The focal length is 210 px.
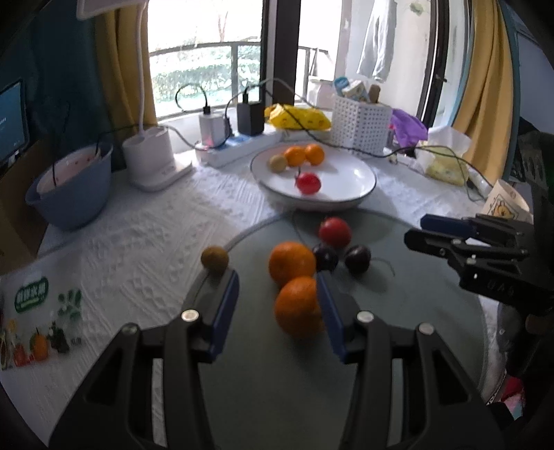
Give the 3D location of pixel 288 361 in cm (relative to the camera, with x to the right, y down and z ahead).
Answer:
(0.9, 9.9, 13.0)

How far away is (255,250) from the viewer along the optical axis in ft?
0.688

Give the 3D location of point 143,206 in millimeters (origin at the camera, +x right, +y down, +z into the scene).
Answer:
(-185, -25, 256)

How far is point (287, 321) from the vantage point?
124 millimetres

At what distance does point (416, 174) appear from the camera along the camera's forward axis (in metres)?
0.357

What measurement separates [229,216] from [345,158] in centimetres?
21.3

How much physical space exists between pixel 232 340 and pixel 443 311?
201mm

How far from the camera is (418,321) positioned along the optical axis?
0.147 m

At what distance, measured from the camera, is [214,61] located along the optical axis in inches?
54.11

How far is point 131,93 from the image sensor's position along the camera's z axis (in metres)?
0.238

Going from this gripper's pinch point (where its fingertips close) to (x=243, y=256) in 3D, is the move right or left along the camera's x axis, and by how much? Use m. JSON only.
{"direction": "left", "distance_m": 0.030}

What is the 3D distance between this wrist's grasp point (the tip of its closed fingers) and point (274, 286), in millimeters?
52

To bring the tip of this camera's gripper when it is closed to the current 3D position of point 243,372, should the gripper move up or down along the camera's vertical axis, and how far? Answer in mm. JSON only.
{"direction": "down", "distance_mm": 70}

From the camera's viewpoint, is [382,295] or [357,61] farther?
[357,61]

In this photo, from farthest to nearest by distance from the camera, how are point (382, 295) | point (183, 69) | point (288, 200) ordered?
point (183, 69), point (288, 200), point (382, 295)

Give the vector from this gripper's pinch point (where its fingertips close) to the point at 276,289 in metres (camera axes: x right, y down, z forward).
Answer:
(0.001, 0.022, 0.046)

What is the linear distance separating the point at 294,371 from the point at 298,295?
0.059 meters

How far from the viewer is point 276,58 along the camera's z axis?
376mm

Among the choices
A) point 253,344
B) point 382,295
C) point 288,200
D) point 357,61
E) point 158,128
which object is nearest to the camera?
point 253,344

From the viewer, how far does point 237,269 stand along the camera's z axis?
0.625 ft

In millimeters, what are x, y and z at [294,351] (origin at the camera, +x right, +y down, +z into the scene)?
(14, 94, 136)

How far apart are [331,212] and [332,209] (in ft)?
0.082

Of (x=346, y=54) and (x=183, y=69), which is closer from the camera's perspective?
(x=183, y=69)

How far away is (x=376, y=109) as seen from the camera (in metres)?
0.316

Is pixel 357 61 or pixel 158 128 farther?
pixel 357 61

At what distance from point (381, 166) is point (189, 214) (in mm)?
346

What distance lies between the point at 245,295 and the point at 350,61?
2407 millimetres
